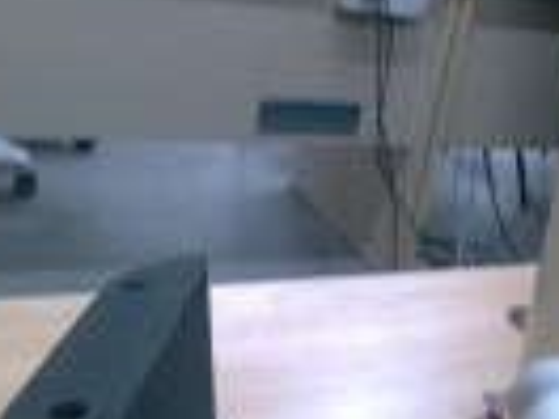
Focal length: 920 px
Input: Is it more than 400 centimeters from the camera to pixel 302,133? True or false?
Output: false
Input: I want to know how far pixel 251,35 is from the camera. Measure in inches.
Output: 64.7
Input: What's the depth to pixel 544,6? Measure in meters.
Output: 1.828
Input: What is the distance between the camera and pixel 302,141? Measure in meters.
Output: 1.772
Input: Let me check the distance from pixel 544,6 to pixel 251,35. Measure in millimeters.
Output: 614
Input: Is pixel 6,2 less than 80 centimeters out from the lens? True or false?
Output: false
